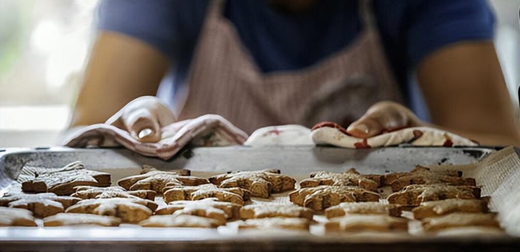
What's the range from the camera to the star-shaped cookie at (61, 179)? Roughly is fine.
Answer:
Roughly 79 cm from the viewpoint.
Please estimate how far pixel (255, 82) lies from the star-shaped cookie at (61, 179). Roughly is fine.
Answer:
It comes to 39 cm.
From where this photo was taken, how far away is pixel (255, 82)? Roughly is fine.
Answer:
It's about 113 cm away.
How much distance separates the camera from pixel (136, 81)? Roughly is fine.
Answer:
Around 107 cm.
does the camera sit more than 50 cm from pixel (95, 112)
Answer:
Yes
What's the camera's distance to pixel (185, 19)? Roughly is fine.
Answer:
Estimated at 114 cm.
